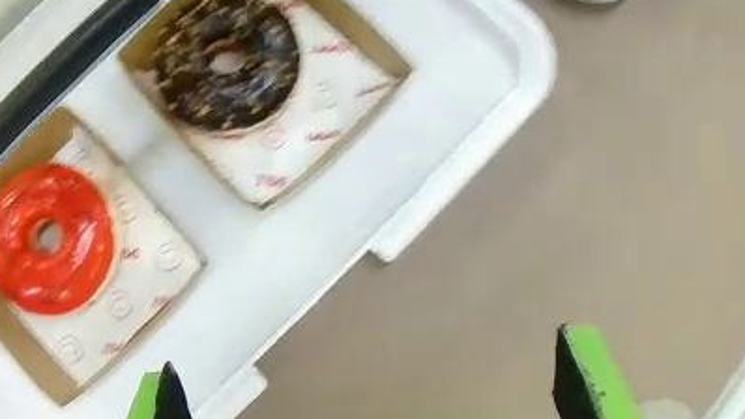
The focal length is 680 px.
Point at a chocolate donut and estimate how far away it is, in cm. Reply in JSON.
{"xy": [225, 25], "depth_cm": 40.9}
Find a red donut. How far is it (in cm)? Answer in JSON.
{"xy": [47, 231], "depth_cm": 40.3}
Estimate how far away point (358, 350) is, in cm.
40.8
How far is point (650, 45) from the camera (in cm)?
43.9
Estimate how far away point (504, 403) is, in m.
0.399
